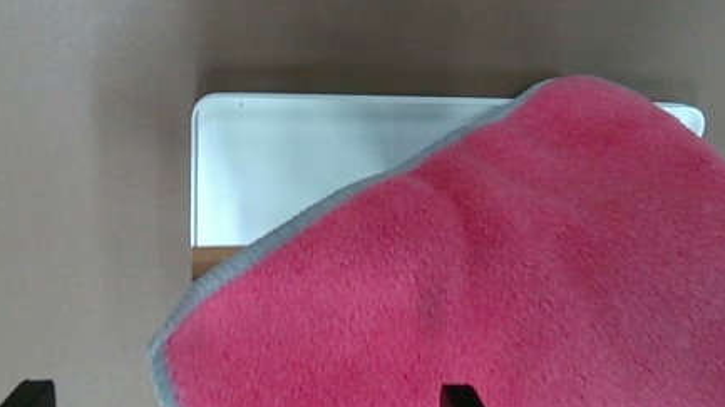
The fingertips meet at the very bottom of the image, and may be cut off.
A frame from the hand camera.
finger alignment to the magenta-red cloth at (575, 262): Right: 9.5 cm; up: 2.7 cm.
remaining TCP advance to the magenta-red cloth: 3.1 cm.
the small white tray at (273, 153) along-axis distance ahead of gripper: 12.0 cm.
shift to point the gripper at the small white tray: Right: 0.2 cm; up: 5.1 cm.
